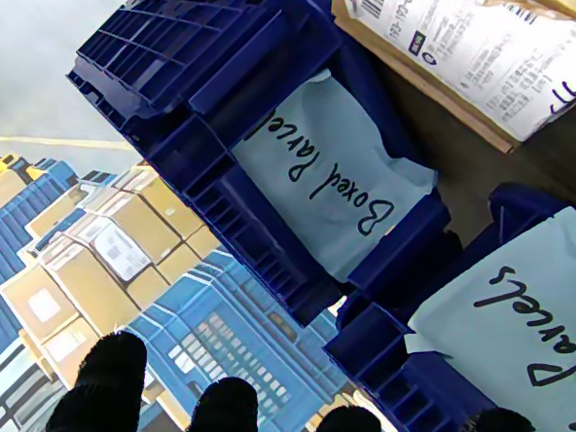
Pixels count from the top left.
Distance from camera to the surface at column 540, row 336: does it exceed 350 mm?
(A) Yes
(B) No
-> B
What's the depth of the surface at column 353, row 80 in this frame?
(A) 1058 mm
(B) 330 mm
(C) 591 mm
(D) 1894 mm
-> B
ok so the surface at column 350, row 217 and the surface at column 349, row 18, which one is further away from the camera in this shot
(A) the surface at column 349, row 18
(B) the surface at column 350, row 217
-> B
